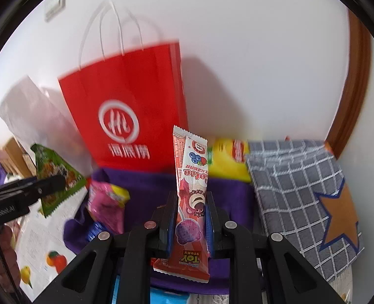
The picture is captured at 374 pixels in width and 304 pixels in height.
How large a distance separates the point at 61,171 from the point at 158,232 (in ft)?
0.467

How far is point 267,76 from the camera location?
0.263 meters

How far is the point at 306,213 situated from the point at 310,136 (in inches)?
10.33

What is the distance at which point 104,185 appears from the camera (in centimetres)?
26.0

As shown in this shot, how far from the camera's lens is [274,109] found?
312 mm

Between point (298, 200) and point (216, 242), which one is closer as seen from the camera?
point (216, 242)

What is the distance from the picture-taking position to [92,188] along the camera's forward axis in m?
0.253

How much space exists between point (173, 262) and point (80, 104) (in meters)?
0.282

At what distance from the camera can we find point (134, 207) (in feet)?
0.915

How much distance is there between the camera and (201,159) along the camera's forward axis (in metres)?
0.119

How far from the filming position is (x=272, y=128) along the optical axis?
1.133ft

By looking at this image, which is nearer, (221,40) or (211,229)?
(211,229)

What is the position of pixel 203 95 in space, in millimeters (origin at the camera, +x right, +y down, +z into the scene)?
(35, -122, 313)

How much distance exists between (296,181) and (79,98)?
0.453 metres

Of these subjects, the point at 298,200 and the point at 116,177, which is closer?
the point at 298,200

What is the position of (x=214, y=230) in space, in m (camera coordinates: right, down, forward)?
(0.014, 0.042, 0.072)

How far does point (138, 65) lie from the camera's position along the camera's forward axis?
0.554 feet
